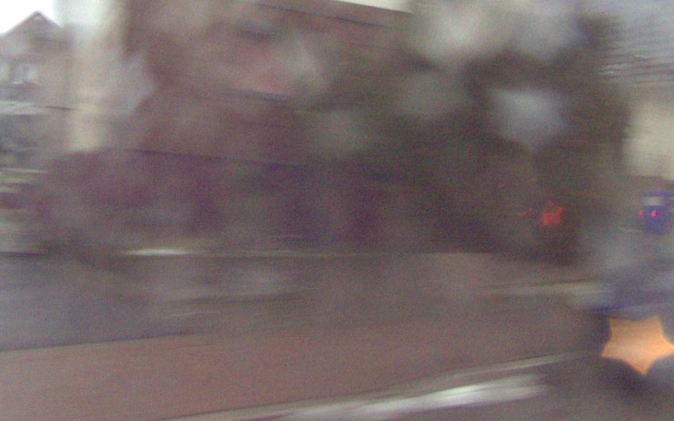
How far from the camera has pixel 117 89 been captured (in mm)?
9935

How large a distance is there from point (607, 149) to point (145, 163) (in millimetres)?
6404

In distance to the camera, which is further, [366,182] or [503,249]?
[366,182]

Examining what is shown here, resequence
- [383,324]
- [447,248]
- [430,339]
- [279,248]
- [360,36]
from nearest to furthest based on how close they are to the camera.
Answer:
[430,339] → [383,324] → [279,248] → [447,248] → [360,36]

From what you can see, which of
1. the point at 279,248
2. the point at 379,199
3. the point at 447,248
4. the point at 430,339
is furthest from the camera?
the point at 447,248

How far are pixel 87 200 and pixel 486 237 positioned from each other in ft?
17.0

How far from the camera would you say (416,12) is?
33.9ft

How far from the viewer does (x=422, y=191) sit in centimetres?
983

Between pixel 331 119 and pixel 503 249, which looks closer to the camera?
pixel 331 119

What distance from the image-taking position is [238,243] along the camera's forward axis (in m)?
8.56

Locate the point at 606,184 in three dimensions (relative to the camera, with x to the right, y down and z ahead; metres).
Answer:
(3.69, -0.37, 11.41)

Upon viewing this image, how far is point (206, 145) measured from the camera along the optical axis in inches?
413

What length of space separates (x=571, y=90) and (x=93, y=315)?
713cm

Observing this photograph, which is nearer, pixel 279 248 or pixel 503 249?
pixel 279 248

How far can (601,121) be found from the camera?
37.3 ft

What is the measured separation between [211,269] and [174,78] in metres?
3.35

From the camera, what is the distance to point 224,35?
1056 cm

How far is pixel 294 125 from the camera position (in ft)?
30.4

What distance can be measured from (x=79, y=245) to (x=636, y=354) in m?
5.82

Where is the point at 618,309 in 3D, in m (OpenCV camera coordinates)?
(2.11, 0.72, 6.28)

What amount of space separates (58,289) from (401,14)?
231 inches

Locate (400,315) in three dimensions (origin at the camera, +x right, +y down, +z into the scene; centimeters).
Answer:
(64, 107, 833)

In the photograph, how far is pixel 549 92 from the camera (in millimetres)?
10545
